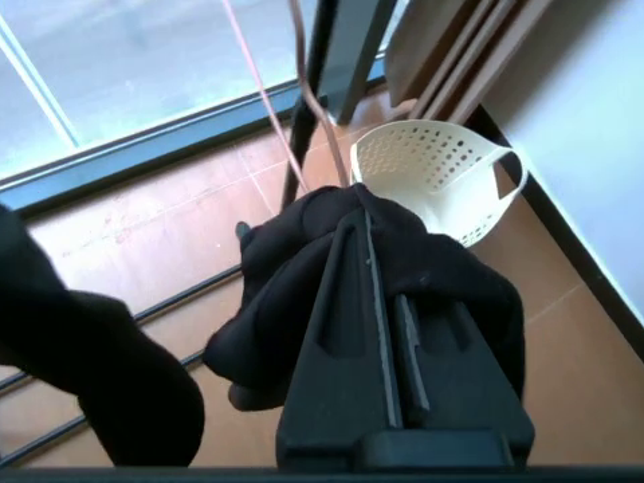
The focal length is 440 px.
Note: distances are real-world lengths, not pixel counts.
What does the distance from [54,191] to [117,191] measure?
0.16m

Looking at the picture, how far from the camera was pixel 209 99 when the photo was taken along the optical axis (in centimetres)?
139.3

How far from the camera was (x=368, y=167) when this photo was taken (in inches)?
49.71

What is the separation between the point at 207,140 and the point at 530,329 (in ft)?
3.80

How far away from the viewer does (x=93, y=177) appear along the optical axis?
1.25 m

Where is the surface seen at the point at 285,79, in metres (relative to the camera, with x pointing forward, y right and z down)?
(1.462, -0.124, -0.541)

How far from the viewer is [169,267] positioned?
1233mm

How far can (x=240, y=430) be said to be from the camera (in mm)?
1118

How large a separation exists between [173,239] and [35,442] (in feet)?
1.90

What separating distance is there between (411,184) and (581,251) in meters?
0.59

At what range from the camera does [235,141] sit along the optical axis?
1.42 m

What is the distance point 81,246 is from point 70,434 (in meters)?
0.48

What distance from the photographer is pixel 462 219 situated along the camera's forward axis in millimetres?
1230

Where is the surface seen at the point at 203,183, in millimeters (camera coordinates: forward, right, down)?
(1345, -362, -178)

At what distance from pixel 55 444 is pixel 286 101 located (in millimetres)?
1140

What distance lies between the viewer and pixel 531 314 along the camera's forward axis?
52.18 inches

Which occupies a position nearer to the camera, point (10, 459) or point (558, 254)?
point (10, 459)

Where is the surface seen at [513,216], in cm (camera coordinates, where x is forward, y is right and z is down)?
(145.4, 65.2, -8.5)

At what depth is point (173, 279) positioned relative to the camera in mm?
1221
